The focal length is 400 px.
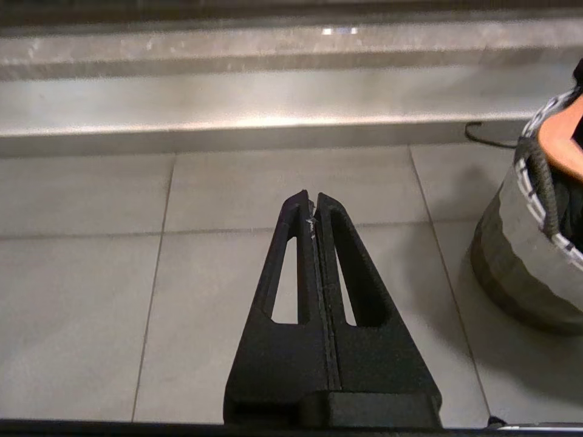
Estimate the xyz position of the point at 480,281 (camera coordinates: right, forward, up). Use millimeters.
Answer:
(367, 775, -123)

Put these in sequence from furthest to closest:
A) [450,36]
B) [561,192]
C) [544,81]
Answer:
1. [544,81]
2. [450,36]
3. [561,192]

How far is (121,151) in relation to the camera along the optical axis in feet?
3.18

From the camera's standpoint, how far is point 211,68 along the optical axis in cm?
78.4

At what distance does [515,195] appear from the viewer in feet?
1.80

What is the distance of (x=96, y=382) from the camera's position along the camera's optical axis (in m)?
0.68

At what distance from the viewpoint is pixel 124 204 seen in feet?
2.94

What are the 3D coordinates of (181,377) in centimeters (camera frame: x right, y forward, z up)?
(-19.3, 68.5, -28.1)

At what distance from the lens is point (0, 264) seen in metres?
0.81

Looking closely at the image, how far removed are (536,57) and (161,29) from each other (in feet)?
2.49

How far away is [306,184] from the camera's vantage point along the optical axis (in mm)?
924

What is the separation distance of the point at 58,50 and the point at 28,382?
0.63m

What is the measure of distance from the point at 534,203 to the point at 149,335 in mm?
658

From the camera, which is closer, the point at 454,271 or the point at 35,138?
the point at 454,271

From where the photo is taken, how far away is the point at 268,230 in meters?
0.85

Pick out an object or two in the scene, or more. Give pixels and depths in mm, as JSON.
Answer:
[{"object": "laundry basket", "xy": [531, 267], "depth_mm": 564}]

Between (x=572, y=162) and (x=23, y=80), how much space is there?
3.177ft

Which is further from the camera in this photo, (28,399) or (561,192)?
(28,399)
